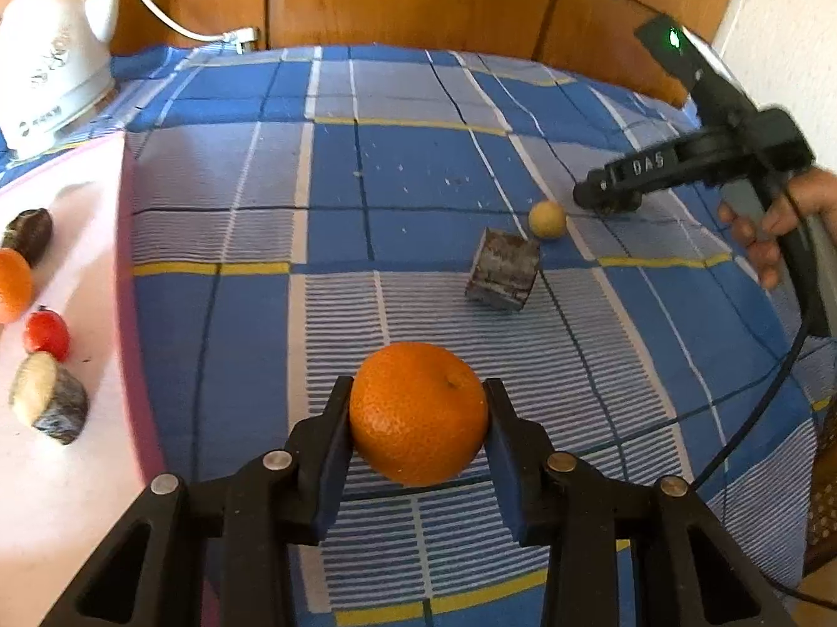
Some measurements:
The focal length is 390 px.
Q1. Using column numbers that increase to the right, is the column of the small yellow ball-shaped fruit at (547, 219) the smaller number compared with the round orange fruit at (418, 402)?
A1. no

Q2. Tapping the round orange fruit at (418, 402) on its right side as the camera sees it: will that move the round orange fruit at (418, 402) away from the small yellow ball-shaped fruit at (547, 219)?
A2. yes

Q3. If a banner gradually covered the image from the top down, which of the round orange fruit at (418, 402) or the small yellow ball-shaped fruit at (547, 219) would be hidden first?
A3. the small yellow ball-shaped fruit

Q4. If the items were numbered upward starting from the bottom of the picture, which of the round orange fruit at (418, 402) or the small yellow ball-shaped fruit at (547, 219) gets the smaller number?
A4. the round orange fruit

